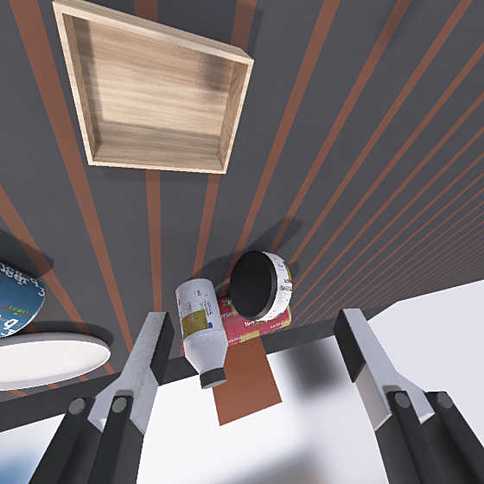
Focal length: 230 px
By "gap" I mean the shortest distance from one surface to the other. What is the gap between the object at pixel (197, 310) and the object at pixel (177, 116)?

183 mm.

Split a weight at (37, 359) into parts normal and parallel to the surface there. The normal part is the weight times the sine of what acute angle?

90°.

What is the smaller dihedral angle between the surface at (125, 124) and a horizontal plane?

0°.

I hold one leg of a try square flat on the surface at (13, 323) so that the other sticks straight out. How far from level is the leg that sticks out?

63°.

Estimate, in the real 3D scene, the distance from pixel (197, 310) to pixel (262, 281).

92 mm.

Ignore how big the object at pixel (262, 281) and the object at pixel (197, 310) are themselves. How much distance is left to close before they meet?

22 mm.

